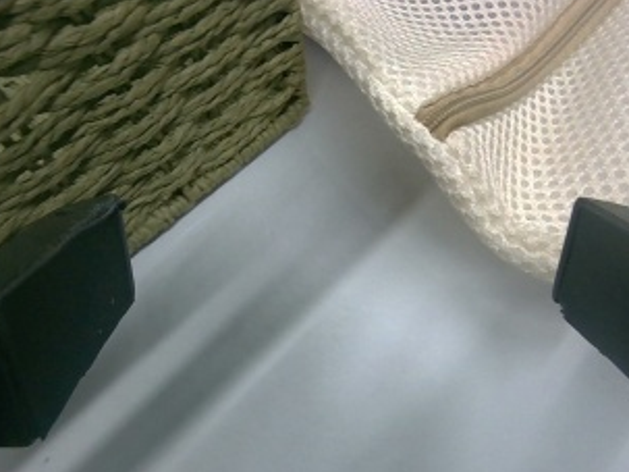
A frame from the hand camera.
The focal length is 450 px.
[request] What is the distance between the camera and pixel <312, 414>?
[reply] 122 mm
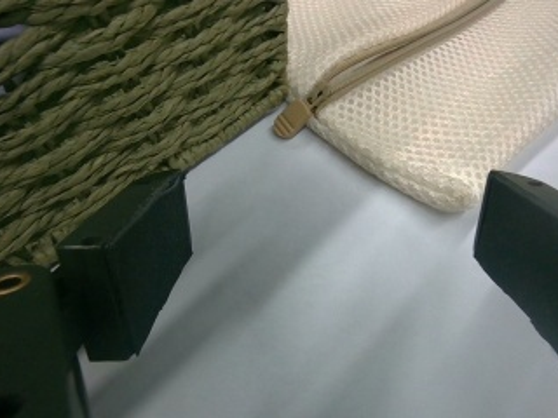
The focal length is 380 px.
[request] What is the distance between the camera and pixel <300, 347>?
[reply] 113 mm
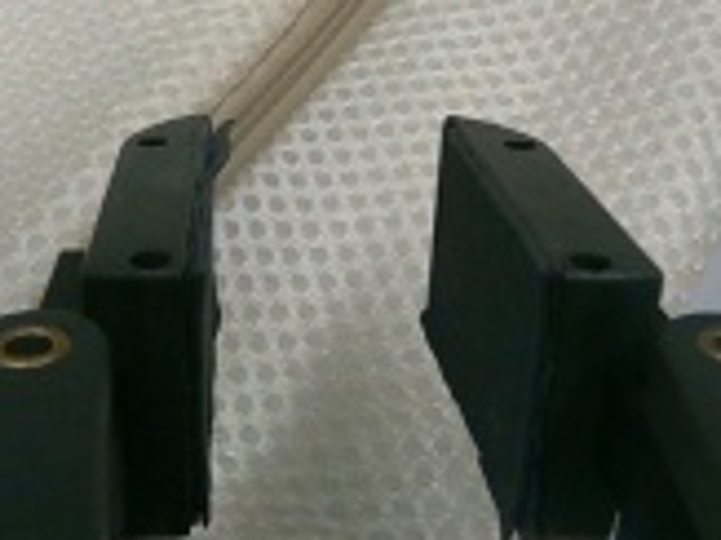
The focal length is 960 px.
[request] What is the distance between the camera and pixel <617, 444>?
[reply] 80 mm
